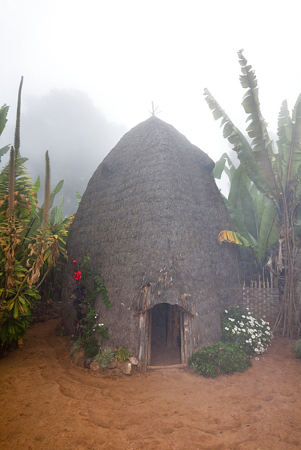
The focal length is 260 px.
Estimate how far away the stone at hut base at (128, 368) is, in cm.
563.7
